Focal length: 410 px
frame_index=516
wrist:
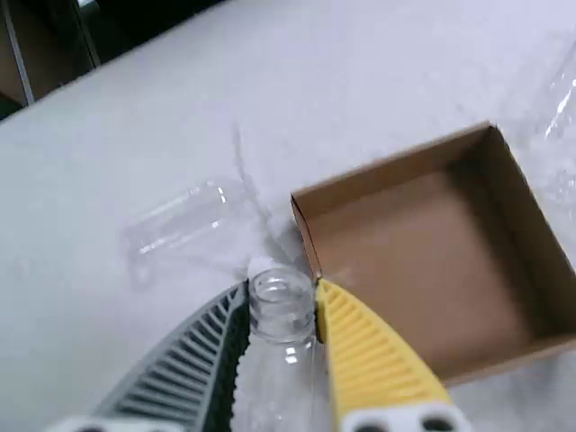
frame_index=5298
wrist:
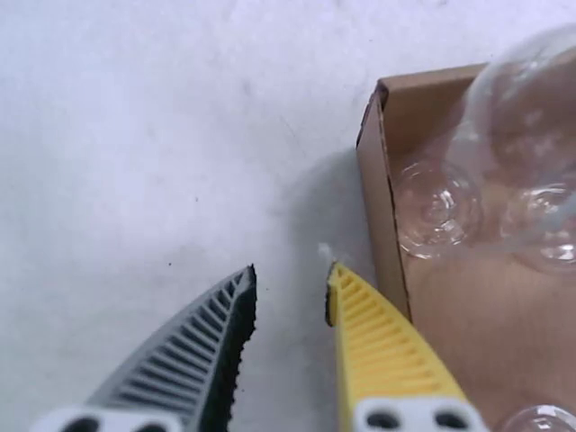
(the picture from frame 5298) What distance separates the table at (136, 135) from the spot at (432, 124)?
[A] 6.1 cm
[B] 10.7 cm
B
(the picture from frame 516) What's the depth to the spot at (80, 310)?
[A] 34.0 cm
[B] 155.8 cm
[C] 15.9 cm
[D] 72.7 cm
A
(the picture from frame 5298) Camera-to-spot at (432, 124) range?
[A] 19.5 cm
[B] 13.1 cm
B
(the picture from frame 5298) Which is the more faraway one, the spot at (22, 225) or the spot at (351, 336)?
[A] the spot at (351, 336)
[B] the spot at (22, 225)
B
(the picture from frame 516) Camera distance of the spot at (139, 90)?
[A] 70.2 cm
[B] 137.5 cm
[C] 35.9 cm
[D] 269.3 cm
C
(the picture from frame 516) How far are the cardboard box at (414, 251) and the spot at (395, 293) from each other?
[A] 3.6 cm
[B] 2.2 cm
A
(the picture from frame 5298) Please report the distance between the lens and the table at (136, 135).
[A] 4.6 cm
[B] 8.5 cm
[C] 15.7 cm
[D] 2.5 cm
C
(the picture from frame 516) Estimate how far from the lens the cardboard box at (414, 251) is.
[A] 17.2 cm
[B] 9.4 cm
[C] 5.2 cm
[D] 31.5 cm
D
